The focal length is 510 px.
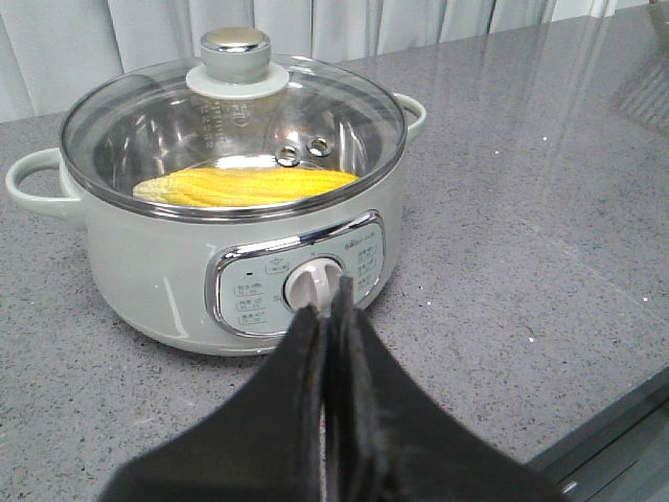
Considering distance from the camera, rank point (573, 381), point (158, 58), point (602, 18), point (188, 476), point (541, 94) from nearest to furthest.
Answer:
1. point (188, 476)
2. point (573, 381)
3. point (158, 58)
4. point (541, 94)
5. point (602, 18)

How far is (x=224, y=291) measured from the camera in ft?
0.977

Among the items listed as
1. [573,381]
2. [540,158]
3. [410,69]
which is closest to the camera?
[573,381]

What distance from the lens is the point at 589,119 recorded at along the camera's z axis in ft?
2.294

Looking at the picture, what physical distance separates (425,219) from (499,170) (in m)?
0.135

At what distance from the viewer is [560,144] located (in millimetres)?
640

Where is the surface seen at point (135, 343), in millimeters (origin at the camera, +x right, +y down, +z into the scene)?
(-147, 85, 379)

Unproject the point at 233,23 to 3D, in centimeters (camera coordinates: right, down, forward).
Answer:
(-14.4, -28.9, 72.9)

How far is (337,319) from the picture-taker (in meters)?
0.120

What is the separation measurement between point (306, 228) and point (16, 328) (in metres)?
0.252

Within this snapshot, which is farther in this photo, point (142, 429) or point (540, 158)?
point (540, 158)

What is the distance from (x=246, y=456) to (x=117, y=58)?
710 millimetres

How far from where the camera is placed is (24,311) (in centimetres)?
40.1

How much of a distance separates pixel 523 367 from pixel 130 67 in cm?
59.5

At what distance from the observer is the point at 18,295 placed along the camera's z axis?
1.358 ft

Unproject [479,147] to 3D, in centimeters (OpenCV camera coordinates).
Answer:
(17.6, -9.8, 63.0)

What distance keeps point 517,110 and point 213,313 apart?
56.6 cm

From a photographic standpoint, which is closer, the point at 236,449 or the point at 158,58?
the point at 236,449

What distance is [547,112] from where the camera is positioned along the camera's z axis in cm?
71.4

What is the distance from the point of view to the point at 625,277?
17.74 inches

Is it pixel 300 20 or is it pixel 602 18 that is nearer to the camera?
pixel 300 20

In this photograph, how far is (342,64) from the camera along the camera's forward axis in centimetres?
84.2

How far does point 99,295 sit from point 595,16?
3.708 feet
